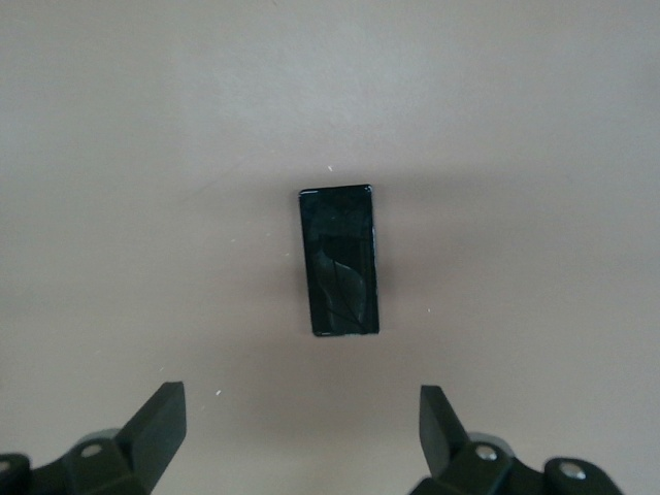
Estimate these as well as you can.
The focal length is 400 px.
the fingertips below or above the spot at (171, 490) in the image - above
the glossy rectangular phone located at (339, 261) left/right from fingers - right 2 cm
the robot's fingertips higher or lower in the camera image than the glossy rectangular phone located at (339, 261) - lower
